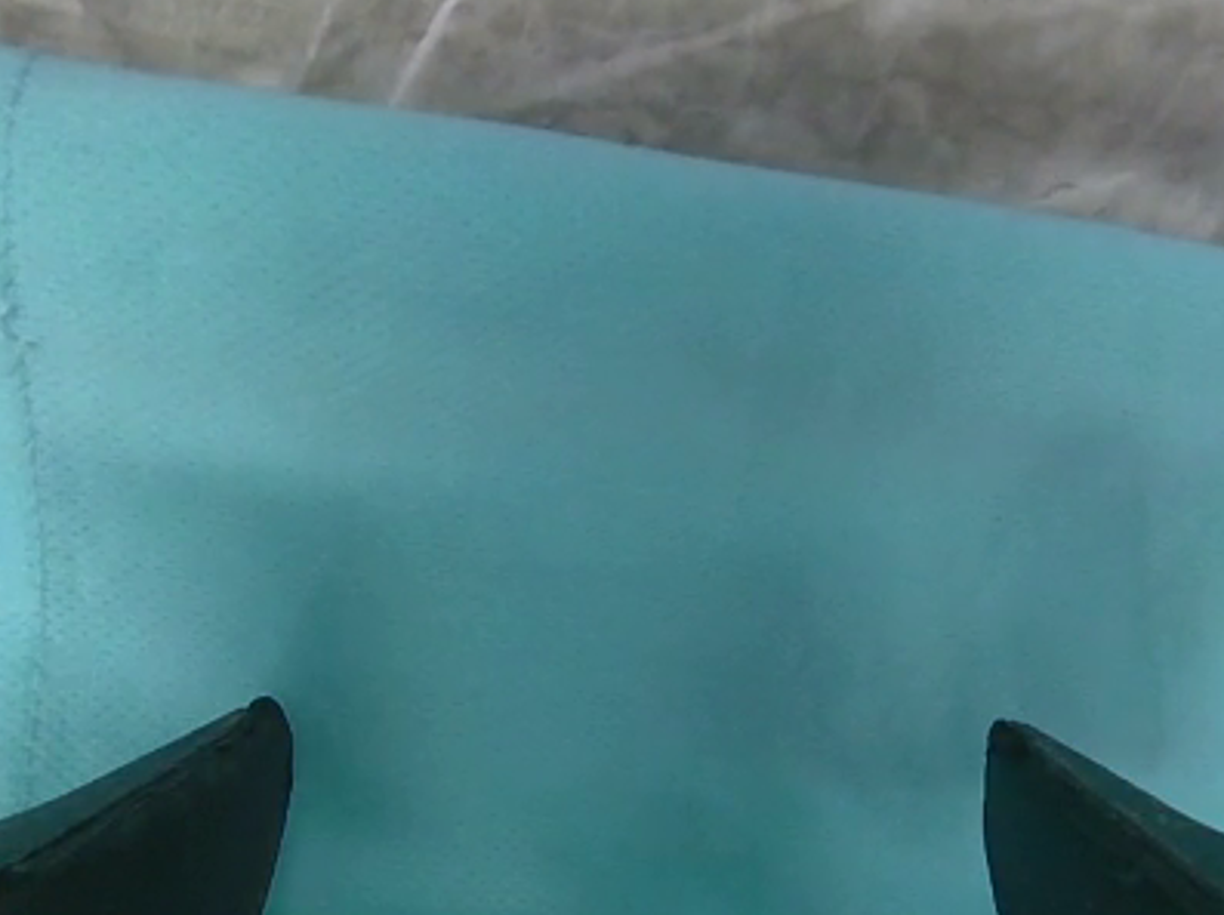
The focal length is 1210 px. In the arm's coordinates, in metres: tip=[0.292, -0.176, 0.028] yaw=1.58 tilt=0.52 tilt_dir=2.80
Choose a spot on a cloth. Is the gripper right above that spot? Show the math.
Cloth: at (639, 506)
Going straight down, the gripper lands at: (619, 700)
Error right in the image ≈ 0.002 m
Error up in the image ≈ 0.027 m
Image right, in the arm's axes = (cos(yaw), sin(yaw)) = (cos(1.58), sin(1.58)) = (-0.009, 1.000)
Image up, in the arm's axes = (-sin(yaw), cos(yaw)) = (-1.000, -0.009)
Move = error right × image right + error up × image up = 0.002 × (-0.009, 1.000) + 0.027 × (-1.000, -0.009) = (-0.027, 0.002) m
Goal = tip + move = (0.292, -0.176) + (-0.027, 0.002) = (0.265, -0.174) m
Length of the move = √((-0.027)² + 0.002²) = 0.027 m
Lined up (within 0.02 m)? 0.027 ≥ 0.02, so no
